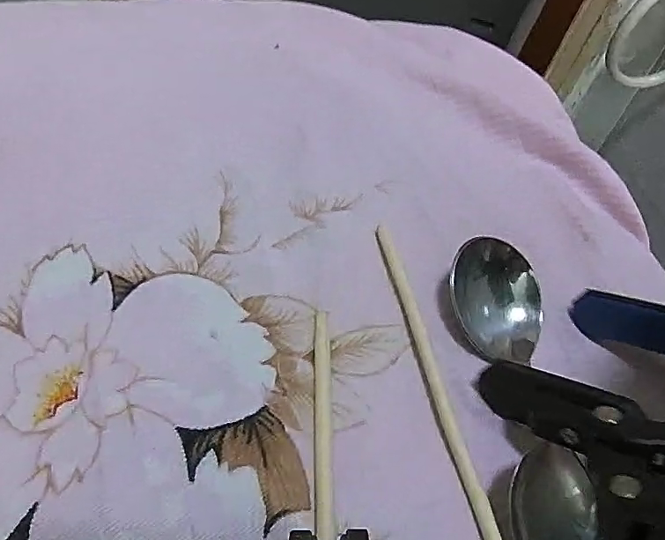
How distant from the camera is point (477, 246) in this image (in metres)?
0.185

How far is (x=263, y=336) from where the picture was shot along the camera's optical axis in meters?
0.153

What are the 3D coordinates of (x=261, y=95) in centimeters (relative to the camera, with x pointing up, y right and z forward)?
(8.5, -3.3, 24.8)

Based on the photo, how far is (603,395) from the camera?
13.5cm

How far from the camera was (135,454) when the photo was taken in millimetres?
116

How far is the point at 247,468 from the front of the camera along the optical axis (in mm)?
123

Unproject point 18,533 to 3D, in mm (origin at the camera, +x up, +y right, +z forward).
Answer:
(-54, -70, 94)

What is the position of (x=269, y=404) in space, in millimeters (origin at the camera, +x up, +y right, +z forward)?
(-35, -17, 138)

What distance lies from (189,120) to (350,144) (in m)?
0.070

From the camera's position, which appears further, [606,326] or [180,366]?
[606,326]

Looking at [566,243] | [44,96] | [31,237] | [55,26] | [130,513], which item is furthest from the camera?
[55,26]

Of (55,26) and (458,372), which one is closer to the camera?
(458,372)

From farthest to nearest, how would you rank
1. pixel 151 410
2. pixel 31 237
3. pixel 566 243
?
pixel 566 243, pixel 31 237, pixel 151 410

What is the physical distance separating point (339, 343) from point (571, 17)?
866 mm

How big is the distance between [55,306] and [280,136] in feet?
0.406

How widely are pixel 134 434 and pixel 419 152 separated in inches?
7.30

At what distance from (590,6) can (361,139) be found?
2.430 ft

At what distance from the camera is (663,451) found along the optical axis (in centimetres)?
11.3

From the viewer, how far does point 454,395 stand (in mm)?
160

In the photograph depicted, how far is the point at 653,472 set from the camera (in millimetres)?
106

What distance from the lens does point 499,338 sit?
0.175 m

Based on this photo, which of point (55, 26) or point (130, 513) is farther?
point (55, 26)

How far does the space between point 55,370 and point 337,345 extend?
81 millimetres
